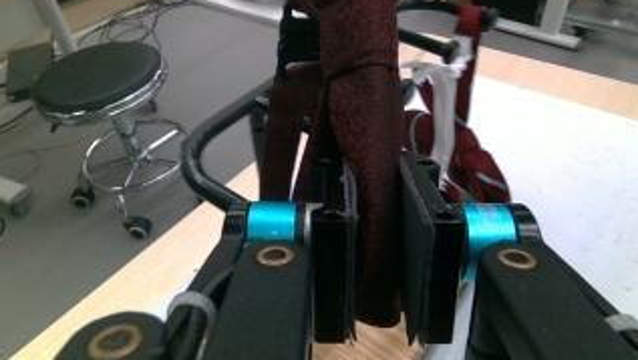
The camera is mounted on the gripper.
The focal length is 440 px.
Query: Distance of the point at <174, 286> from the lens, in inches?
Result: Approximately 14.4 in
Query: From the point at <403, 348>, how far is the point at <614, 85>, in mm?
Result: Approximately 464 mm
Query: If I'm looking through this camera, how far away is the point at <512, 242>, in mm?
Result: Approximately 72 mm
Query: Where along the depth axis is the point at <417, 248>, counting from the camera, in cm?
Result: Approximately 7.7 cm
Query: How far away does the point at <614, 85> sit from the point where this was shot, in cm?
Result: Approximately 53.6 cm
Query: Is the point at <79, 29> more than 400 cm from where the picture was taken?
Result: No
